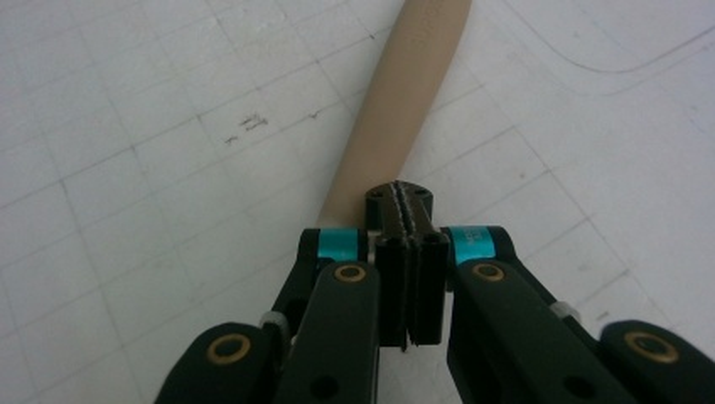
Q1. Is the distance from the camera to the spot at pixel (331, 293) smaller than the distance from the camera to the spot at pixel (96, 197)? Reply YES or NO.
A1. YES

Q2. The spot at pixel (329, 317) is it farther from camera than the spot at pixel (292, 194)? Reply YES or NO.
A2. NO

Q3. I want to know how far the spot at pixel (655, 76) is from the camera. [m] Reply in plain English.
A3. Estimated at 0.136 metres.

